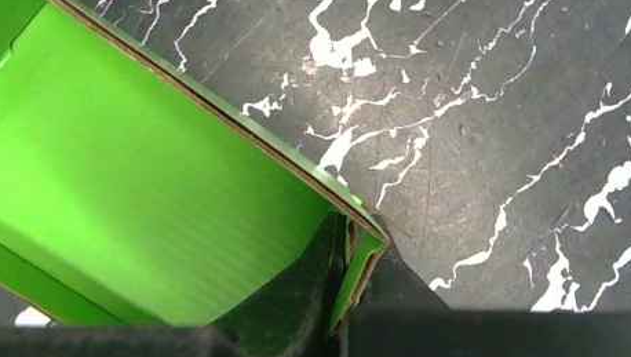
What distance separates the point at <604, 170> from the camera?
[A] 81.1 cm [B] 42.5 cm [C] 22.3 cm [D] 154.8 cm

[C] 22.3 cm

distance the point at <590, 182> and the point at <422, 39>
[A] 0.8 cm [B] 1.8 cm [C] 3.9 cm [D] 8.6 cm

[D] 8.6 cm

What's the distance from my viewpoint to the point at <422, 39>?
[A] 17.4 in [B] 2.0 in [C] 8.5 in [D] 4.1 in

[C] 8.5 in

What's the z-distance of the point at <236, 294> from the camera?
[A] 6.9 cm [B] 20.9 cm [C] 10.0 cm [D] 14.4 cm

[B] 20.9 cm

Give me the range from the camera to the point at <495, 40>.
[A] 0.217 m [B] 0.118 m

[A] 0.217 m

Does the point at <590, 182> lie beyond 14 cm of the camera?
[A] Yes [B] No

[A] Yes

